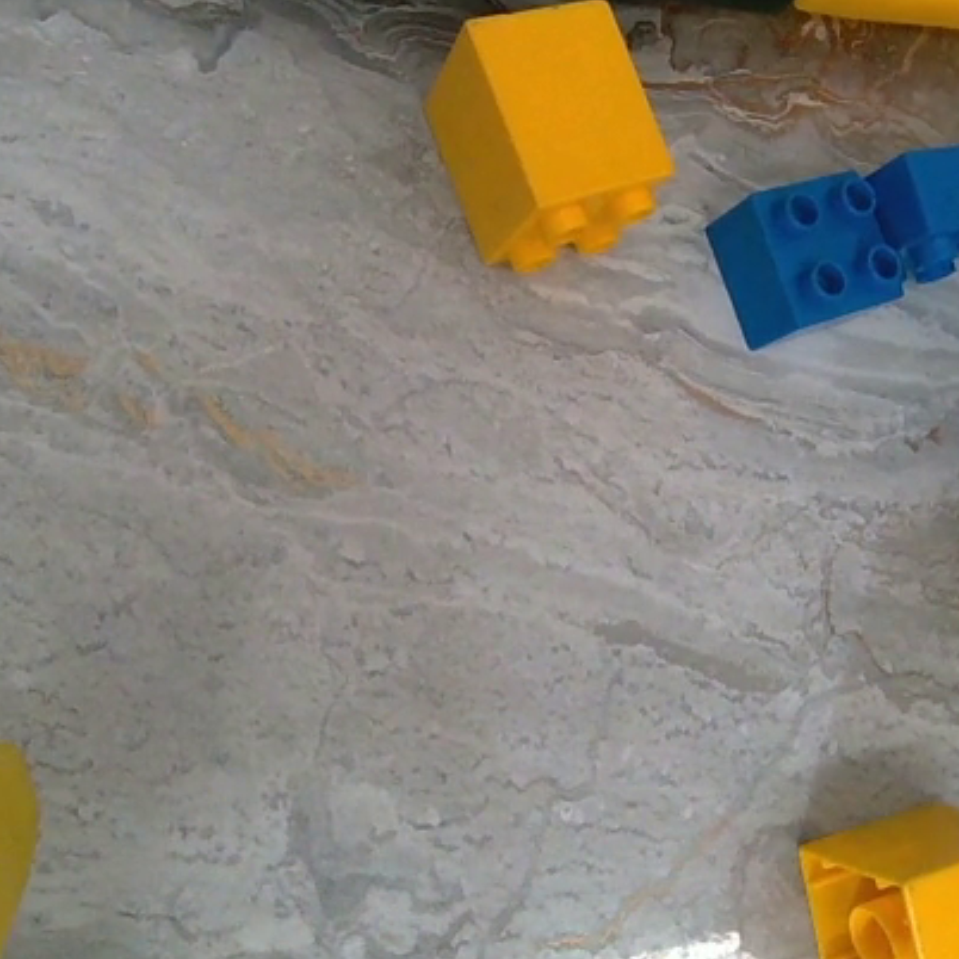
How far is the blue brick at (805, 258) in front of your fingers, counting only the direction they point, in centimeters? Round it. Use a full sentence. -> In the gripper's forward direction, the gap from the tips to the blue brick at (805, 258) measures 13 centimeters.
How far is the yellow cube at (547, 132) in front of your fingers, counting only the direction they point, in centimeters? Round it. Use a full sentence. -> In the gripper's forward direction, the gap from the tips to the yellow cube at (547, 132) measures 11 centimeters.
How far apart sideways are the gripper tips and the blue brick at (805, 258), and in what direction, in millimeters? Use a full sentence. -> The sideways correction needed to align the end effector with the blue brick at (805, 258) is 67 millimeters right.
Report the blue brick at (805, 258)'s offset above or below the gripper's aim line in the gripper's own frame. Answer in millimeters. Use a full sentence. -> The up/down move of the end effector in its own frame that lines it up with the blue brick at (805, 258) is 20 millimeters up.
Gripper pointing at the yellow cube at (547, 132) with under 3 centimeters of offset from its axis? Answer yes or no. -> No.
